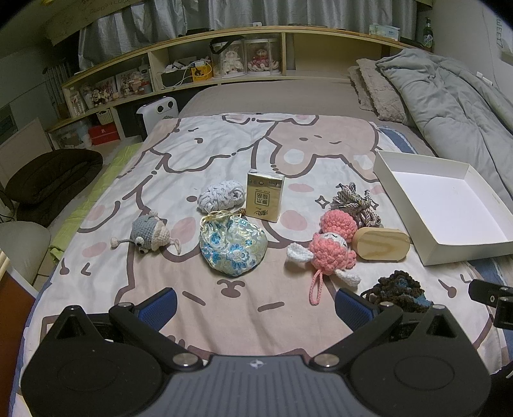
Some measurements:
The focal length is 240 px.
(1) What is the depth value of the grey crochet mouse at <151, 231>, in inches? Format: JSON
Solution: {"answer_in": 12.5}
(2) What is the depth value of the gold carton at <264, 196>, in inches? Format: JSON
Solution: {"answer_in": 14.1}
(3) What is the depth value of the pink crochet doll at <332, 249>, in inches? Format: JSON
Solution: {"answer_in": 11.3}
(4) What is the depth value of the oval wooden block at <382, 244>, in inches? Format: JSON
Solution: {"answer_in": 12.1}
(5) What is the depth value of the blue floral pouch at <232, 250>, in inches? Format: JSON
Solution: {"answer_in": 12.0}
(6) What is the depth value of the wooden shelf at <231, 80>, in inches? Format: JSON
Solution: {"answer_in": 41.3}
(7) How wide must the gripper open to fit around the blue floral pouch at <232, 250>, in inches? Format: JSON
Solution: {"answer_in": 3.7}
